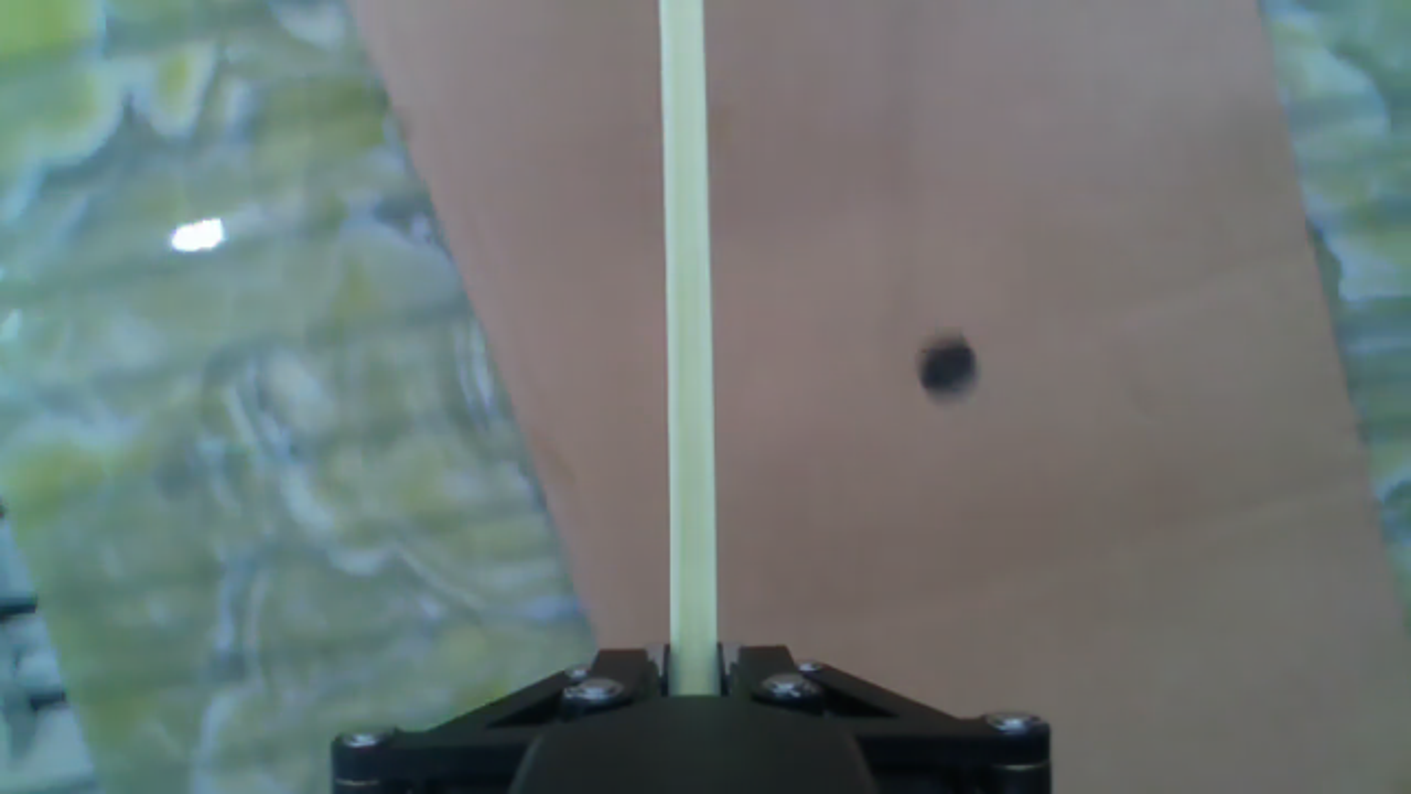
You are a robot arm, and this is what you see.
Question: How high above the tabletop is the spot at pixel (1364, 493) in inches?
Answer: Its height is 0 in.

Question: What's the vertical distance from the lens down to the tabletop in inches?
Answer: It's 14 in up.

